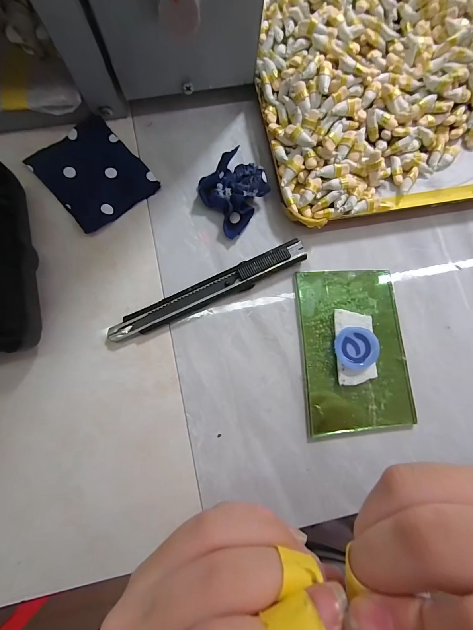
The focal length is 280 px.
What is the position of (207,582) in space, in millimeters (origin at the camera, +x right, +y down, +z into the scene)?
(-10, 88, 93)

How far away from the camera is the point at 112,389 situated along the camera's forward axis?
0.181 metres

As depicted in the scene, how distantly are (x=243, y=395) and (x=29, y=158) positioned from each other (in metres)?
0.212

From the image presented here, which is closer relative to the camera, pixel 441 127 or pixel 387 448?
pixel 387 448

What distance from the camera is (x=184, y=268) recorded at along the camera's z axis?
0.190 meters

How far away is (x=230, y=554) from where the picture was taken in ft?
0.327

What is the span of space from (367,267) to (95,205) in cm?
18.8

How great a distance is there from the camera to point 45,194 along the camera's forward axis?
0.188 metres

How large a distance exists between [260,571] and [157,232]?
18.3cm

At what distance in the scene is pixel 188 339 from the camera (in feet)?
0.604

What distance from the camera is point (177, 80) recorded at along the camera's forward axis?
18.0cm

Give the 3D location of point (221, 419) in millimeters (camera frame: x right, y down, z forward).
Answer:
(-9, 66, 180)

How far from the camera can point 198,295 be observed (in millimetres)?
181

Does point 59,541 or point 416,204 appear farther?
point 416,204

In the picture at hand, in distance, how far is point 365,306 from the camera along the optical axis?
7.39 inches

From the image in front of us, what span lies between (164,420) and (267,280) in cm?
11.3

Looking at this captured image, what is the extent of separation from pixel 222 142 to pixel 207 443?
0.204 meters

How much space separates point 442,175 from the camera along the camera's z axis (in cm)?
20.4

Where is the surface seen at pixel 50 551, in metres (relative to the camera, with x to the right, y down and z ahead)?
(-0.109, 0.138, 0.166)

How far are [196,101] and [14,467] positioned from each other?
0.272 meters
